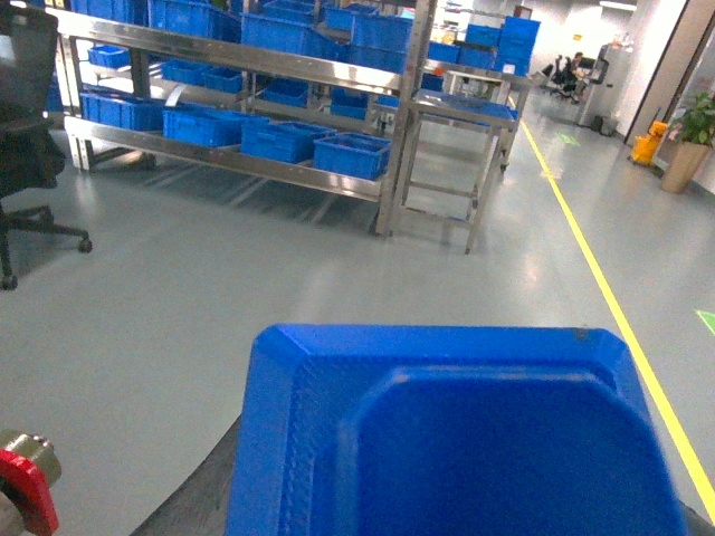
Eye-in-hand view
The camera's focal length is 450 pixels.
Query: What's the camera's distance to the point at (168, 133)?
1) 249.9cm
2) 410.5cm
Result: 1) 249.9cm
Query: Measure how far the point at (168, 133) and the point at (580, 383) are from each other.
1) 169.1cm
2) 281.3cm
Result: 2) 281.3cm
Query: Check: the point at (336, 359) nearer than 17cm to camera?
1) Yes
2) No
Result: 1) Yes
